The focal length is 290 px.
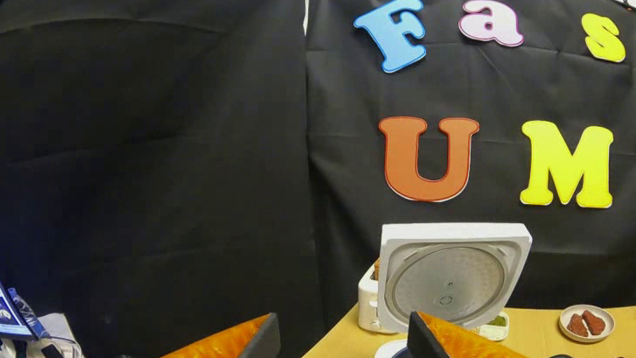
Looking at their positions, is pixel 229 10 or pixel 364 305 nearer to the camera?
pixel 364 305

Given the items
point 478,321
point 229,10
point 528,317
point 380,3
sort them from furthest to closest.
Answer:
point 380,3, point 229,10, point 528,317, point 478,321

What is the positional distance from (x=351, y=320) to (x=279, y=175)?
535 mm

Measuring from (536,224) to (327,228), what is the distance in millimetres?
705

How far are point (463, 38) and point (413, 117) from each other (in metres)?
0.369

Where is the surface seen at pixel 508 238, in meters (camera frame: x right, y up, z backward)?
(0.255, -0.089, -0.304)

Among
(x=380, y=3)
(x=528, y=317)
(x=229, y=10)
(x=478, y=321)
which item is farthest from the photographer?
(x=380, y=3)

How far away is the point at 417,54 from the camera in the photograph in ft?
2.649

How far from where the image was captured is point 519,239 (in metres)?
0.302

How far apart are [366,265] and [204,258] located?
0.552m

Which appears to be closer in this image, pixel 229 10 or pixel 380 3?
pixel 229 10

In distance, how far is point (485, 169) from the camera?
0.729 meters

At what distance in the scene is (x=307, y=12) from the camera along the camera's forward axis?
3.151 ft

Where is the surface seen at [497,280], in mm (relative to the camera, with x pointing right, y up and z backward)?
(273, -177, -339)

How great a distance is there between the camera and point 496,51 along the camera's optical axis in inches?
26.43

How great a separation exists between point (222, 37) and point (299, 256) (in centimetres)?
84.4

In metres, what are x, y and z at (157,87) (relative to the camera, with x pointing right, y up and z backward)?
(-0.408, 0.261, -0.585)

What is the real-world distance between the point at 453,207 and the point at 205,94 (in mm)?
815

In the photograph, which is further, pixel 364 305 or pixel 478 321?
pixel 364 305

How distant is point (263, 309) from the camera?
81.7 centimetres

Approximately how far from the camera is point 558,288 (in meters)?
0.572

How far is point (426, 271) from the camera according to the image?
14.29 inches

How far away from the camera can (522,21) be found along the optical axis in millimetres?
595
